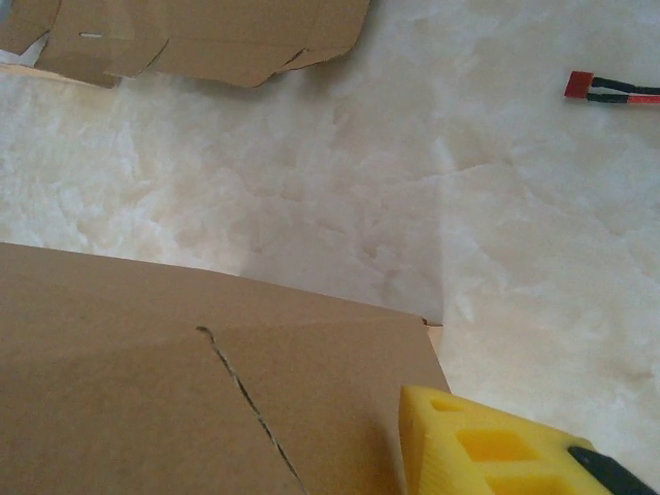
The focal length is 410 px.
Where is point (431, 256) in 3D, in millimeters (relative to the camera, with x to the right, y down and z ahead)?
(61, 3, 246)

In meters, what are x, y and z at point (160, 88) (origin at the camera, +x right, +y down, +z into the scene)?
(-0.156, -0.151, 0.371)

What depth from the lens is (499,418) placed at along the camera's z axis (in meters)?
0.074

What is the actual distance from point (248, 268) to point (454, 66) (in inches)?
7.73

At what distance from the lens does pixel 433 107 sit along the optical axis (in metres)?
0.261

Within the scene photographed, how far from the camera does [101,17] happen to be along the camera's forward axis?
0.425 m

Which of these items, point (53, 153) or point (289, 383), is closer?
point (289, 383)

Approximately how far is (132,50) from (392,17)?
10.21 inches

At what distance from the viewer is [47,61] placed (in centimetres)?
44.0

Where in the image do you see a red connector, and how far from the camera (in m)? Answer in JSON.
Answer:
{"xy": [580, 85], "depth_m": 0.221}

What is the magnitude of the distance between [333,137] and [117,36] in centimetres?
28.6

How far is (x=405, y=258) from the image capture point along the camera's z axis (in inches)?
9.93

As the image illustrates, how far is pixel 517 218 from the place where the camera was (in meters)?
0.230

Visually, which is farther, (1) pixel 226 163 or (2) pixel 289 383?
(1) pixel 226 163

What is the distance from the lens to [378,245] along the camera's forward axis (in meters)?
0.261

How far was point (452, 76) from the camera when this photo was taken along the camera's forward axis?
260 mm

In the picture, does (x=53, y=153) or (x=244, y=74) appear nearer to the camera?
(x=244, y=74)
